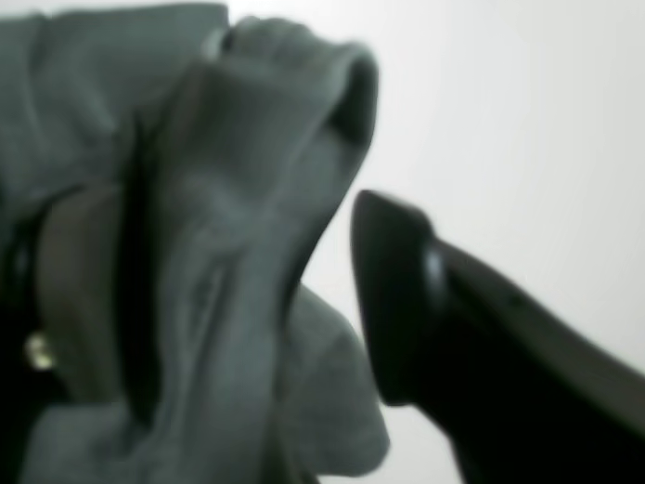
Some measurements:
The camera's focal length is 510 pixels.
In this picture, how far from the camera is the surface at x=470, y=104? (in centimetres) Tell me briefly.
From the lens, the surface at x=470, y=104 is about 18.5cm away.
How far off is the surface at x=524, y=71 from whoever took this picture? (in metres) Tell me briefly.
The surface at x=524, y=71 is at a depth of 0.190m.
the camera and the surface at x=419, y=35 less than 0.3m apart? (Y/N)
Y.
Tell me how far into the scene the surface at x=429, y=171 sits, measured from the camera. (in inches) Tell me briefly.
The surface at x=429, y=171 is at a depth of 7.4in.
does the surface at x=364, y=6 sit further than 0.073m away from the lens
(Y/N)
Y.
